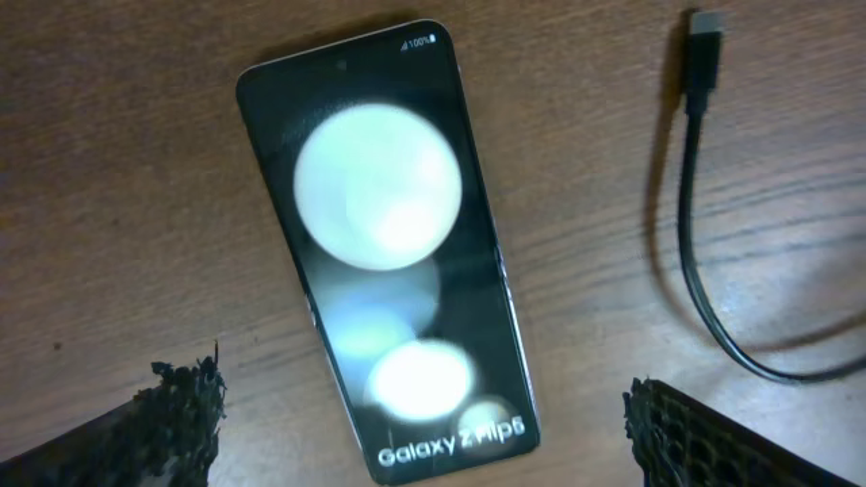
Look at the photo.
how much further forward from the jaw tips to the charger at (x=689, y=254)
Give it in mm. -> Ignoring sideways offset, the charger at (x=689, y=254) is ahead of the fingertips along the gripper's axis by 67 millimetres.
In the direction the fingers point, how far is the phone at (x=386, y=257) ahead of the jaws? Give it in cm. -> To be level with the phone at (x=386, y=257), the gripper must still advance 6.5 centimetres.
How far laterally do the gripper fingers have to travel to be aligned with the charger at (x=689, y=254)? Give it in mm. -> The lateral offset of the charger at (x=689, y=254) from the gripper fingertips is 92 millimetres to the right.
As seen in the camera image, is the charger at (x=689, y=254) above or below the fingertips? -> In the camera image, the charger at (x=689, y=254) is above the fingertips.
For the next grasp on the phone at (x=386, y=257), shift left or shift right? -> Horizontally, the phone at (x=386, y=257) is offset from the gripper to the left.
